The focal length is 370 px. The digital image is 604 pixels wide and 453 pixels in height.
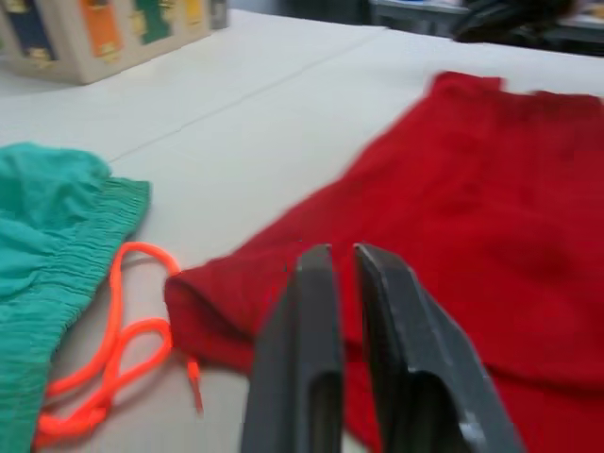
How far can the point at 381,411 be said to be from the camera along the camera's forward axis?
2.65 inches

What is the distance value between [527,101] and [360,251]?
0.380m

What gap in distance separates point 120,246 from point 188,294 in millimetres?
62

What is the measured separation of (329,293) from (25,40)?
576mm

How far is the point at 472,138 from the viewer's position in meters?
0.299

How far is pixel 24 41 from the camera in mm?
458

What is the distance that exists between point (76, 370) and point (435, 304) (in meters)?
0.155

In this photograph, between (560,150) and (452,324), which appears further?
(560,150)

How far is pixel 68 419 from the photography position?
13.6 centimetres

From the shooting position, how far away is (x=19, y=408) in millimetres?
127

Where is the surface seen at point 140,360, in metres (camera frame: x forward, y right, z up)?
(0.162, -0.071, -0.059)

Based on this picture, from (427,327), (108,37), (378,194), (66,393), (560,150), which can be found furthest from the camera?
(108,37)

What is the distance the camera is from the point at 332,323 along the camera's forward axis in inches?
2.48

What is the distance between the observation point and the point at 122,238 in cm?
21.0

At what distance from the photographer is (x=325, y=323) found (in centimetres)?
6.3

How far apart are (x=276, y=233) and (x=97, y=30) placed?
0.402m

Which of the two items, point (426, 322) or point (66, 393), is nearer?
point (426, 322)

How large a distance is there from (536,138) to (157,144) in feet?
1.096

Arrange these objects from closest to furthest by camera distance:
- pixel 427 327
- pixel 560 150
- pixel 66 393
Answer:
pixel 427 327
pixel 66 393
pixel 560 150

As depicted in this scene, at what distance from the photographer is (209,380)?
15.4 centimetres

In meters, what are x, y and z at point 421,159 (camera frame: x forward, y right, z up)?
(0.275, 0.088, 0.050)

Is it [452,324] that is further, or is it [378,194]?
[378,194]

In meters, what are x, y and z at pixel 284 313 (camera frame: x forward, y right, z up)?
(0.068, -0.003, -0.016)
